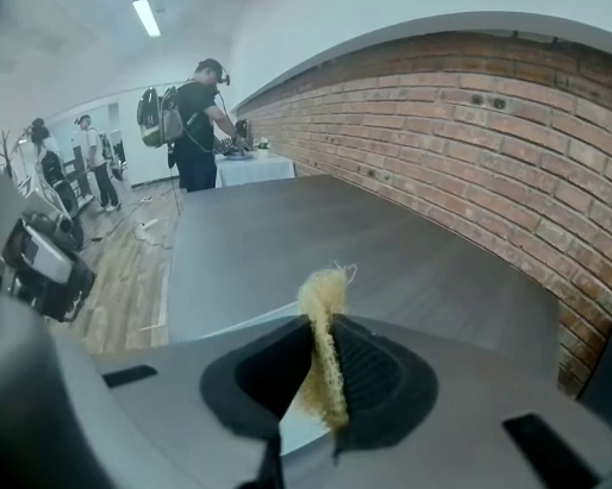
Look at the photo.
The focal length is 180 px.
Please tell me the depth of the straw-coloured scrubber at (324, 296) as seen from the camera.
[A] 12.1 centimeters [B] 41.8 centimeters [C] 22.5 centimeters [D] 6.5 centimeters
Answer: A
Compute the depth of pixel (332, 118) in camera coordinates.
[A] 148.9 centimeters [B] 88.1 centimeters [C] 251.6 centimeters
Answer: B
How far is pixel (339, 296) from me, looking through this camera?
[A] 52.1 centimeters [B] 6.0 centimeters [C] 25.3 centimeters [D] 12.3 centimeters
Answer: D
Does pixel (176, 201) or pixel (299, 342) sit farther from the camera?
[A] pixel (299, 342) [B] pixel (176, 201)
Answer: B
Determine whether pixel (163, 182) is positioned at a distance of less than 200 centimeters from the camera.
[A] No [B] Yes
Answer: A
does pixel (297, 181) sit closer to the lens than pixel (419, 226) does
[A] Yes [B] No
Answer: B
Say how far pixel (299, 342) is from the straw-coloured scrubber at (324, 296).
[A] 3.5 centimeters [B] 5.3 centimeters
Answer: A
